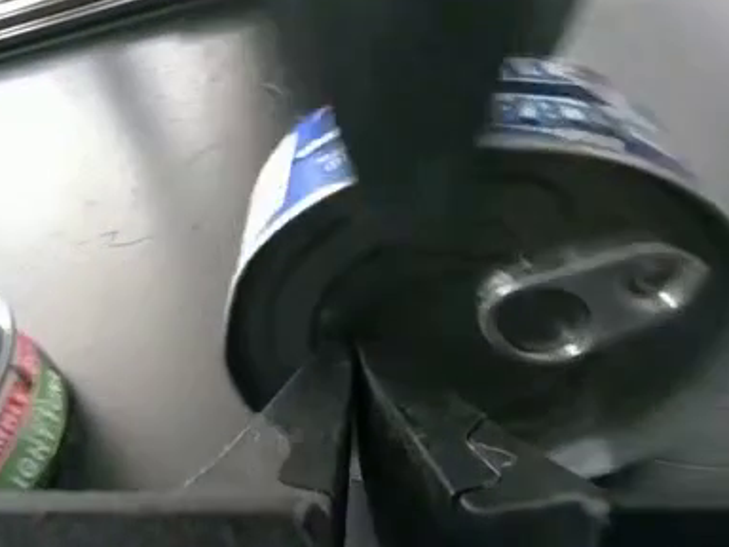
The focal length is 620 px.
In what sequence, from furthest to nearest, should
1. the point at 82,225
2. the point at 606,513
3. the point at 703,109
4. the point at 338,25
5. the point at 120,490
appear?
the point at 82,225 > the point at 703,109 > the point at 120,490 > the point at 338,25 > the point at 606,513

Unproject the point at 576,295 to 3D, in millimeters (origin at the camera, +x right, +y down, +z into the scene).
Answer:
(31, 3, 94)

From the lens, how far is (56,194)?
26.8 cm

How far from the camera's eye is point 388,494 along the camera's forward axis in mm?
83

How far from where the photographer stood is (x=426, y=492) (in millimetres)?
67

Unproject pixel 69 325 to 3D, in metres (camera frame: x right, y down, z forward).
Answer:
(-0.102, 0.018, 0.202)

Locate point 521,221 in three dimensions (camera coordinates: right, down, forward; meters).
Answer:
(0.021, -0.007, 0.087)

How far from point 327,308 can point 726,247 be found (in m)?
0.057

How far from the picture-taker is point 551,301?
0.095 meters

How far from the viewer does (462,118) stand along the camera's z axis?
63mm

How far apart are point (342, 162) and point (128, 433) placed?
11.4 centimetres

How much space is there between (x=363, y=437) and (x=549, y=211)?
0.138ft

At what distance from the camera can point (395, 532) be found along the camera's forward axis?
79 mm

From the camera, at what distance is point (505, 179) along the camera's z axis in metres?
0.082

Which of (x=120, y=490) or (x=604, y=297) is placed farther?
(x=120, y=490)

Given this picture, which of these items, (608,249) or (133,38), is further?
(133,38)

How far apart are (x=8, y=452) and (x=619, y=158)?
0.484 feet

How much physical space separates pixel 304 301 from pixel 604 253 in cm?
4.4

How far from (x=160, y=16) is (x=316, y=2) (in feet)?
1.308

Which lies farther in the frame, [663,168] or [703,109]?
[703,109]

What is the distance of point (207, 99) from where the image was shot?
297mm

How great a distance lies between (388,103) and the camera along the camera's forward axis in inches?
2.54

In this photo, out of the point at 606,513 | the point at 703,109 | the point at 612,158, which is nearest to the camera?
the point at 606,513
